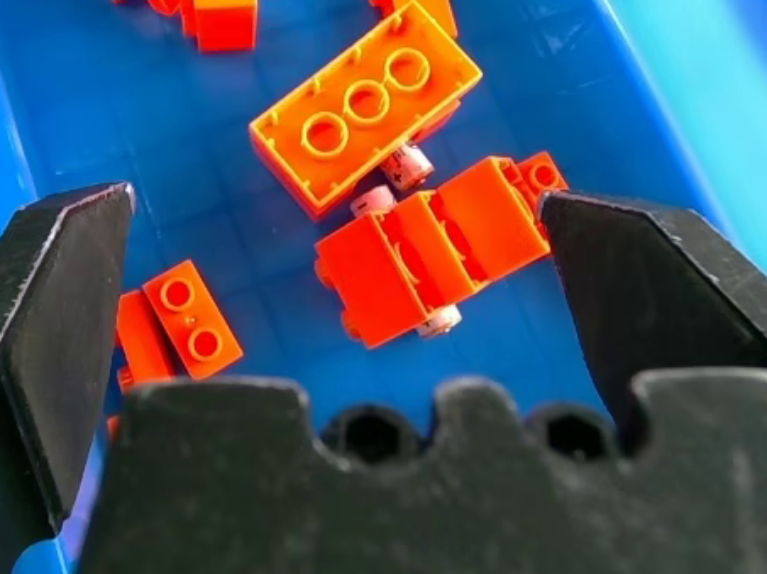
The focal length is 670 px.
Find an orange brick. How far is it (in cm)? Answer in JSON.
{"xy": [185, 307], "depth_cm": 17.6}
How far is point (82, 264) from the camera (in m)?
0.079
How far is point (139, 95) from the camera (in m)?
0.211
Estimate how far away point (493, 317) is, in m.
0.202
